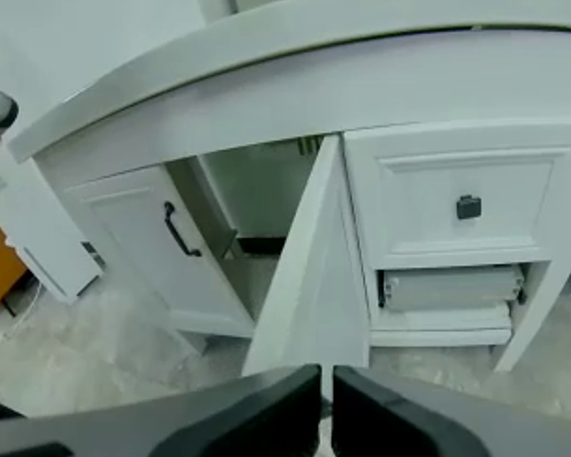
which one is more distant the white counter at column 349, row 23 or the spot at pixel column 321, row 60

the spot at pixel column 321, row 60

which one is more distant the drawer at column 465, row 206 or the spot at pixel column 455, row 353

the spot at pixel column 455, row 353

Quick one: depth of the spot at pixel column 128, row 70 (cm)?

30.1 cm

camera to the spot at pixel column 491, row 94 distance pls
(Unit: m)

0.222 m

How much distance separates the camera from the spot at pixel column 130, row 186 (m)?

0.470 m

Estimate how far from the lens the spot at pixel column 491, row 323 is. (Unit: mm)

466 mm

